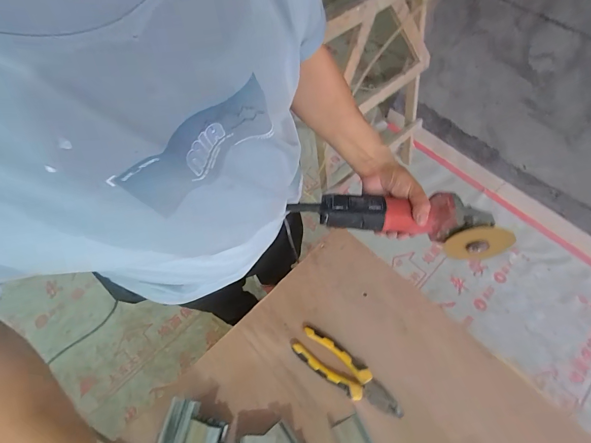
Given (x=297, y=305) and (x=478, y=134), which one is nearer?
(x=297, y=305)

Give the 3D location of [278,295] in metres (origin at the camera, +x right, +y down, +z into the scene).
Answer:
(-0.032, 0.140, 0.558)

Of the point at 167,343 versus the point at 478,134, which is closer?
the point at 167,343

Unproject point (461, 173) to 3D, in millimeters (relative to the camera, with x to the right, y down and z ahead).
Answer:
(855, -247, 1516)

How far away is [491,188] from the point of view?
1.460 meters

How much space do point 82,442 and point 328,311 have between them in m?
0.378

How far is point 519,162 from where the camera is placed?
1.307m

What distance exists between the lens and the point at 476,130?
137.8 cm

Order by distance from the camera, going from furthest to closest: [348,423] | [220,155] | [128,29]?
[348,423] → [220,155] → [128,29]

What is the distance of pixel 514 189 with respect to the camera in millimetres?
1401

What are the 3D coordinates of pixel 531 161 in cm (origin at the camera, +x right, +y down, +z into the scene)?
(102.5, -25.9, 127.7)

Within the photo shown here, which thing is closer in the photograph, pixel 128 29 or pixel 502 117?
pixel 128 29

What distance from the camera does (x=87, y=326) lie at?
1.279 meters

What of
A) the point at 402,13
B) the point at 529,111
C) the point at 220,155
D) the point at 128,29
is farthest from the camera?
the point at 529,111

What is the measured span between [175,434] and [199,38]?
50.6 centimetres

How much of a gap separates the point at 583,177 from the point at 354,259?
121.7 cm

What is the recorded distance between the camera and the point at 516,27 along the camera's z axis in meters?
0.992

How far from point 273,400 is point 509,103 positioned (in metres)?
1.411

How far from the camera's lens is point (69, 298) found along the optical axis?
1.307 m

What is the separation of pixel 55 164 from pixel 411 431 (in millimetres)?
567

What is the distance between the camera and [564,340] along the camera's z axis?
4.039 ft

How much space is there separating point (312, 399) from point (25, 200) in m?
0.471

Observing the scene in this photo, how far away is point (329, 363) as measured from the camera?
495mm
